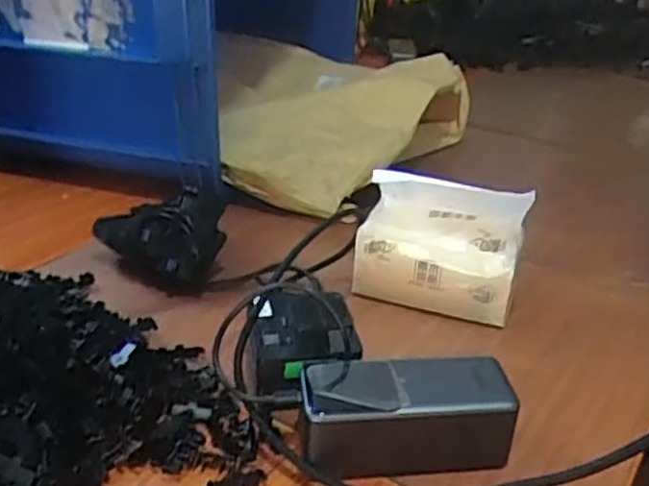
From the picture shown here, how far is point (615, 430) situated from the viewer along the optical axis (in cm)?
47.9

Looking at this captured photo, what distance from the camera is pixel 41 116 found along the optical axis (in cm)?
77.9

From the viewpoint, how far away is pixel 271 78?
106.7 cm

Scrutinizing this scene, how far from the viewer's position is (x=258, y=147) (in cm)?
75.5

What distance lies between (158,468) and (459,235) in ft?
0.956

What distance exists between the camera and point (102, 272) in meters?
0.620

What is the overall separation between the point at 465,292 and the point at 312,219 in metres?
0.225

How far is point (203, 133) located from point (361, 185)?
171mm

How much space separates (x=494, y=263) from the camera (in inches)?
21.53

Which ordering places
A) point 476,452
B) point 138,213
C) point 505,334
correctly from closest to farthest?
1. point 476,452
2. point 505,334
3. point 138,213

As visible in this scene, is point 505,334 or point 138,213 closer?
point 505,334

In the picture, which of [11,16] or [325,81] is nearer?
[11,16]

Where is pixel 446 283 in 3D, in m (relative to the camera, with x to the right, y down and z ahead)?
(0.100, 0.033, 0.562)

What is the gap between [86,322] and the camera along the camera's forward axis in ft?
1.595

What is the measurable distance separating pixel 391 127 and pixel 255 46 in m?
0.384

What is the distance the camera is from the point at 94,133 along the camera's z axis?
768 mm

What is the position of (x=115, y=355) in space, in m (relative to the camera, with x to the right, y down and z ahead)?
(-0.138, 0.075, 0.462)

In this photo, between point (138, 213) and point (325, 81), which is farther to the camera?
point (325, 81)

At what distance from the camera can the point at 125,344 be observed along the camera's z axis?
1.536ft

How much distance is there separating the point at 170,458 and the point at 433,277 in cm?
25.1

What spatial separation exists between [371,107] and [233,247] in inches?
9.55

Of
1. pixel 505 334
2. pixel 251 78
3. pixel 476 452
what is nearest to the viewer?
pixel 476 452

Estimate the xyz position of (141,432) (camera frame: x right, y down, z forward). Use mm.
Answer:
(-114, 119, 439)
